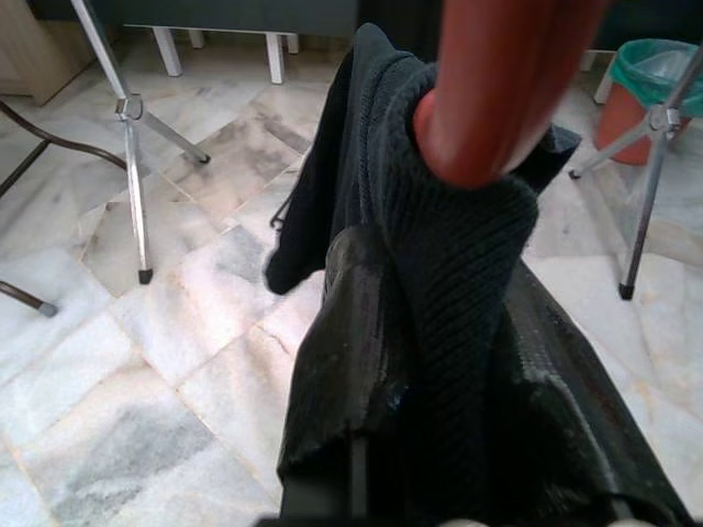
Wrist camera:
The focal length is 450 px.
Estimate how far from the lens the surface at <643, 102> is.
(A) 55.9cm
(B) 27.9cm
(C) 111.9cm
Answer: C
Estimate how far from the lens the surface at <101, 460> is.
(A) 43.4cm
(B) 75.3cm
Answer: B
Estimate how far from the lens the surface at <500, 133> is.
(A) 3.4cm
(B) 7.9cm
(C) 5.2cm
Answer: B
Estimate how far from the lens the surface at <32, 419> is.
(A) 38.3cm
(B) 80.0cm
Answer: B
Estimate how far from the lens the surface at <136, 213> is.
(A) 44.8cm
(B) 95.7cm
Answer: B
Estimate how far from the lens the surface at <108, 324> is.
(A) 93.1cm
(B) 176.6cm
Answer: A
I'm wondering how far the surface at <136, 213> is from the surface at <32, 419>.
(A) 63.8cm
(B) 44.0cm
Answer: B
Estimate the true distance between the surface at <108, 324> and the surface at <643, 102>.
(A) 139.2cm
(B) 212.8cm
(C) 325.5cm
Answer: A
